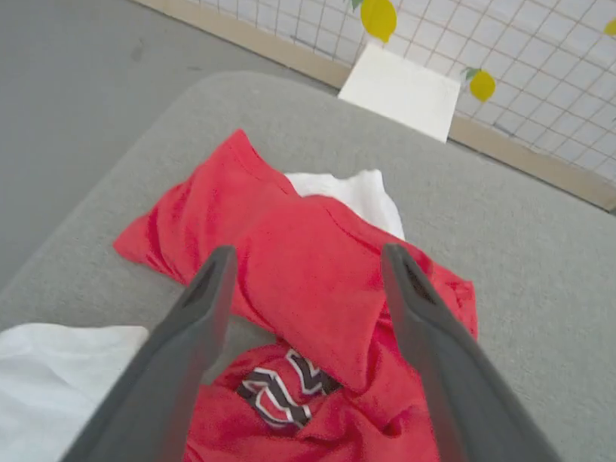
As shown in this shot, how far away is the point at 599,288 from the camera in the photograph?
0.30 m

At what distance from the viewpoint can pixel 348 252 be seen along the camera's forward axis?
8.25 inches

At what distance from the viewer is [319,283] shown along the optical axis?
0.19m

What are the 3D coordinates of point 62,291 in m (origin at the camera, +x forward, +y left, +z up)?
(0.233, 0.162, -0.040)

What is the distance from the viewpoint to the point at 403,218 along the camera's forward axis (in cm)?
29.8

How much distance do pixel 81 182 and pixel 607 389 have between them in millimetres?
784

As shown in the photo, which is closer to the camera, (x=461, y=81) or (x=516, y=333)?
(x=516, y=333)

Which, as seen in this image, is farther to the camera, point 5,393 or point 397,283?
point 5,393

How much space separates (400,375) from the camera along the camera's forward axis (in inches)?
6.28

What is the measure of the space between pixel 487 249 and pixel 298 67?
29.44 inches

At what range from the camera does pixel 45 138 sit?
69.9 cm

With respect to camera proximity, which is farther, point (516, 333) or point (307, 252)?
point (516, 333)

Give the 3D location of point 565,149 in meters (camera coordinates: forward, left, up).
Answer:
(0.815, -0.568, 0.181)

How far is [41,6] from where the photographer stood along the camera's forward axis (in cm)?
87.1

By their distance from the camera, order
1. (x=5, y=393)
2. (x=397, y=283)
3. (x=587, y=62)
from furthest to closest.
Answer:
(x=587, y=62)
(x=5, y=393)
(x=397, y=283)

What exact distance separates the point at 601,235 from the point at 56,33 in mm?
1115

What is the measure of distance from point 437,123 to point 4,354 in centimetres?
71.9

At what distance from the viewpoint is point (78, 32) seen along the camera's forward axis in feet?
2.80

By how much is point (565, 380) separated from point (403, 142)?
23.1 cm

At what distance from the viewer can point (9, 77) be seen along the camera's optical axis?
2.464ft

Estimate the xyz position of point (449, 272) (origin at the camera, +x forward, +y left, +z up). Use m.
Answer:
(0.271, -0.103, -0.030)

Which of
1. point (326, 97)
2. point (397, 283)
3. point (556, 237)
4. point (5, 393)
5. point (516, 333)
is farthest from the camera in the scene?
point (326, 97)

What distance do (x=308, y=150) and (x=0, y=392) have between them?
0.27 metres
